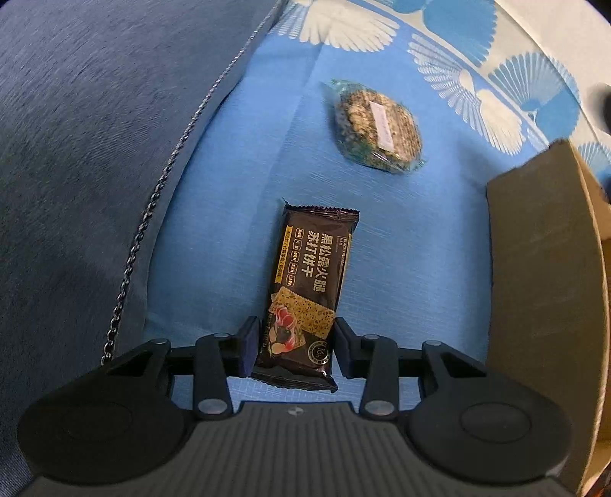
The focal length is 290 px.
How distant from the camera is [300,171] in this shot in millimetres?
207

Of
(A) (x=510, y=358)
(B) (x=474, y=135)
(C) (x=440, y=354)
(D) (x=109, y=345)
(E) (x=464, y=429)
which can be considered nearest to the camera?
(E) (x=464, y=429)

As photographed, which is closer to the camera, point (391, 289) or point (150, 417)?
point (150, 417)

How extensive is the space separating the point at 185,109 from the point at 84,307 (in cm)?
11.0

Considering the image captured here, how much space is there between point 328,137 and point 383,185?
0.204 feet

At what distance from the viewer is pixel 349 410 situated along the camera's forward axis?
0.199 feet

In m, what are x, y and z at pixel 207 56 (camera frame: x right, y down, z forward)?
(-0.051, -0.113, 0.125)

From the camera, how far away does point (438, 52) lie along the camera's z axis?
0.319m

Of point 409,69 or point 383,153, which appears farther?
point 409,69

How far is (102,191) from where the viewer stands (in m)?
0.079

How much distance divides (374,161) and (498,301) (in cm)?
17.9

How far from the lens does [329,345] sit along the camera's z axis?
5.58 inches

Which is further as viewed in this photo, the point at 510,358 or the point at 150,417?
the point at 510,358

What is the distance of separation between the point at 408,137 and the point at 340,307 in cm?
14.3

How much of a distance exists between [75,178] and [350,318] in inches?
6.79

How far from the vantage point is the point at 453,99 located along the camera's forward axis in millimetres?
321

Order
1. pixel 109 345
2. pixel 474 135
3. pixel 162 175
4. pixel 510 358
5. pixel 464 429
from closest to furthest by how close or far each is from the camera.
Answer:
pixel 464 429, pixel 109 345, pixel 162 175, pixel 510 358, pixel 474 135

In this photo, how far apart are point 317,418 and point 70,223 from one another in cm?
8.7

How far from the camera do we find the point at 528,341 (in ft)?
0.566

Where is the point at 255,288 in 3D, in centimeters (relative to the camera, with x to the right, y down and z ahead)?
(-2.6, 2.0, 17.3)

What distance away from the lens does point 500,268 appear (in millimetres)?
229

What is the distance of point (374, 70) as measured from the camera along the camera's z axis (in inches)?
11.07

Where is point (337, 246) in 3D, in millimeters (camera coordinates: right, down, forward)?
(22, -6, 159)
